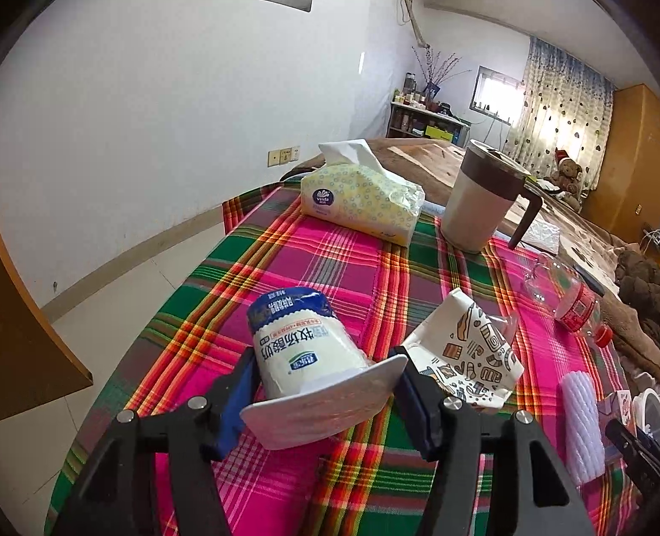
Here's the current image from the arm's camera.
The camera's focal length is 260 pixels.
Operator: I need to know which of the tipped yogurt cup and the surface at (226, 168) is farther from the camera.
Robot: surface at (226, 168)
